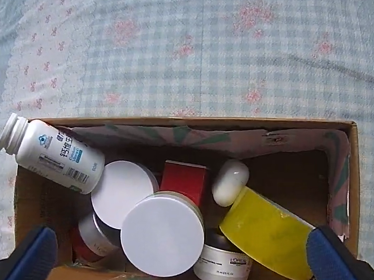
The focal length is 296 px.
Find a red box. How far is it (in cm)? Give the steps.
Pixel: (184, 179)
Edge pixels: (162, 176), (205, 188)
Size in pixels = √((205 − 162)² + (188 − 176)²) = 45 px
True size ≈ 4.4 cm
Depth = focal length × true size / size in pixels = 296 × 4.4 / 45 = 28.9 cm
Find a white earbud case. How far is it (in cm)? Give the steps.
Pixel: (229, 181)
Edge pixels: (217, 203), (241, 162)
Size in pixels = √((241 − 217)² + (203 − 162)²) = 48 px
True size ≈ 4.3 cm
Depth = focal length × true size / size in pixels = 296 × 4.3 / 48 = 26.5 cm
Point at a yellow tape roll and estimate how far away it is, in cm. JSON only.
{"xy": [268, 239], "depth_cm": 20.0}
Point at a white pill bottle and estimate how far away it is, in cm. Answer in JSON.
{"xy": [54, 158], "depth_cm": 25.8}
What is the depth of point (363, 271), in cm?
8.0
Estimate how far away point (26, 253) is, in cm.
9.0
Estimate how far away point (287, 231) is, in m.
0.196
